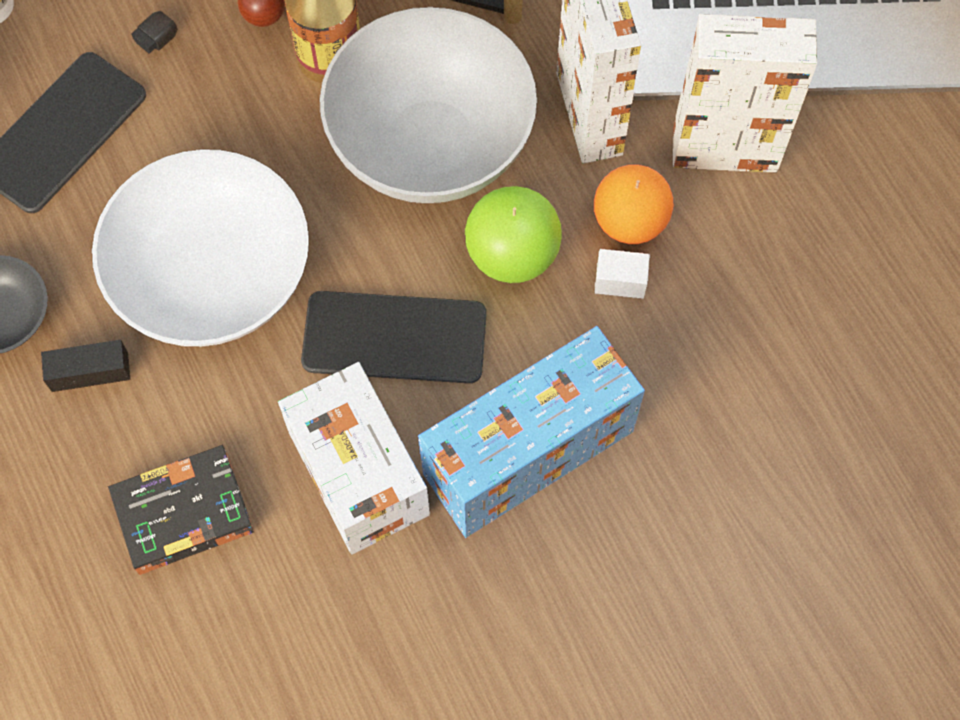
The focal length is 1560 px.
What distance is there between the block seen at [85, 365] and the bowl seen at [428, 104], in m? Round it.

0.4 meters

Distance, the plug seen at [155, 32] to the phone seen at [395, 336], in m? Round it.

0.4 meters

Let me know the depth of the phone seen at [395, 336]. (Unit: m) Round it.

1.3 meters

